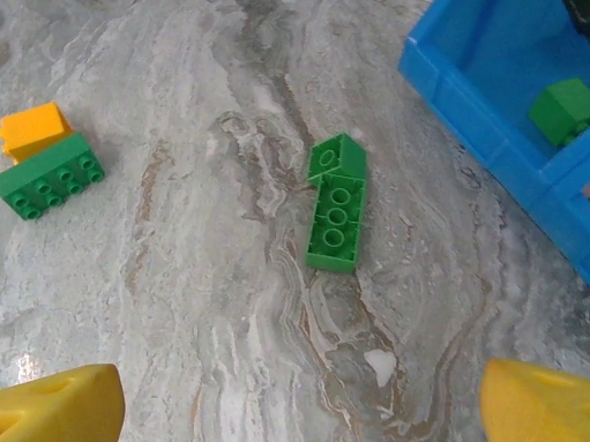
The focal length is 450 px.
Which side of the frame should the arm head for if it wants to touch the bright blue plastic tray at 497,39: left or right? right
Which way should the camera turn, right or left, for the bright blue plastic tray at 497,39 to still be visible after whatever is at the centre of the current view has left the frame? right
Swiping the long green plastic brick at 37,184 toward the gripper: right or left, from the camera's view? right
